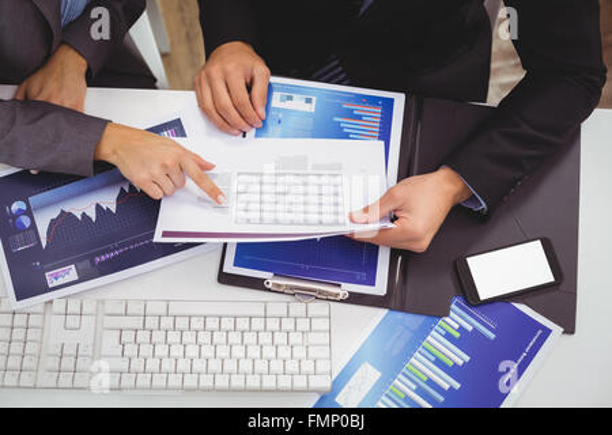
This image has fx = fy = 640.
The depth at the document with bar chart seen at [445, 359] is 0.74 m.
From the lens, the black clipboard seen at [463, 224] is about 0.78 m away.
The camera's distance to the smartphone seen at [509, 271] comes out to 0.77 m.
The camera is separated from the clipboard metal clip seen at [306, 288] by 0.75 m.
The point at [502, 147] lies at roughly 0.76 m from the camera.
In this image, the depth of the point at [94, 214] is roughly 0.77 m.
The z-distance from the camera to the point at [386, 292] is 0.76 m.
